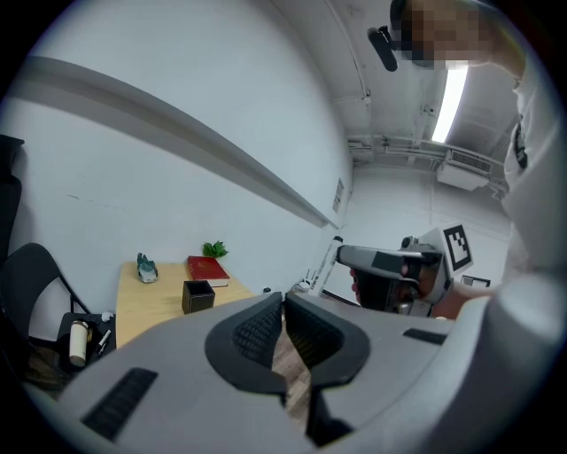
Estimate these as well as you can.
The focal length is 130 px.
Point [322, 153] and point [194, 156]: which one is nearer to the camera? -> point [194, 156]
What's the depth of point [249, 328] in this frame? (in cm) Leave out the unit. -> 6.6
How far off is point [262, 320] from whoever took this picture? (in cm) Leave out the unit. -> 7.7
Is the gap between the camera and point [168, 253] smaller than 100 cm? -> yes
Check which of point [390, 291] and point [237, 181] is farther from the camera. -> point [237, 181]
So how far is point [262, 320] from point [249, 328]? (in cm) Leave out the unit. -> 1.3
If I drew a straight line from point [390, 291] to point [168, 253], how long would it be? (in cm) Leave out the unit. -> 95.8
